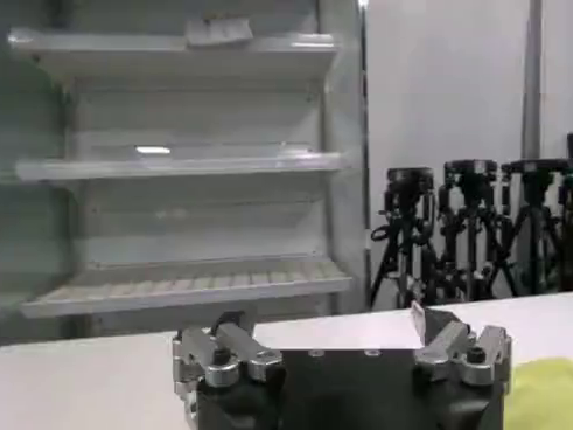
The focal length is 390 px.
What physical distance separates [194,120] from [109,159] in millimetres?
333

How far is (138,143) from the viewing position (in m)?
1.452

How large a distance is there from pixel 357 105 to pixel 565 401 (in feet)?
2.741

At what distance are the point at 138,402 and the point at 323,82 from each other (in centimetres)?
130.8

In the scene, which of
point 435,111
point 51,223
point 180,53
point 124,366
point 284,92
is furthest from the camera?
point 435,111

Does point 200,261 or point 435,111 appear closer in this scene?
point 200,261

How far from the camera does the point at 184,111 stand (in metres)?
1.467

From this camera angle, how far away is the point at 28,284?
1.120 metres

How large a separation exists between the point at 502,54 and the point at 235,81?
4.261ft

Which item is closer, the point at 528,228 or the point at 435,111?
the point at 528,228

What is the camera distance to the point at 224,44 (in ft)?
3.626

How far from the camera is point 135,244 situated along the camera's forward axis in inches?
56.39

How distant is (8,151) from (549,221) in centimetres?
177.6

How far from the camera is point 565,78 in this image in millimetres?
1821

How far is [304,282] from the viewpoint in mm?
1107

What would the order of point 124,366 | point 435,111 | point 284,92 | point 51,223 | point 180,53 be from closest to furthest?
point 124,366 < point 180,53 < point 51,223 < point 284,92 < point 435,111

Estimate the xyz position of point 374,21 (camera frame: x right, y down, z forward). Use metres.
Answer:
(0.387, -0.852, 1.680)

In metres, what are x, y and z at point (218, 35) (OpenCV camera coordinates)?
(-0.186, -0.495, 1.084)

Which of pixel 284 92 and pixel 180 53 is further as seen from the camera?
pixel 284 92

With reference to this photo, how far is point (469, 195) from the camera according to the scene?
1371mm

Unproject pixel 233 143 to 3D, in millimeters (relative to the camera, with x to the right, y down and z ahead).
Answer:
(-199, -275, 1503)

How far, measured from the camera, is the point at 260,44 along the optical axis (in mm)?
1130

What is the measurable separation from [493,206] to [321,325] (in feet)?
3.710
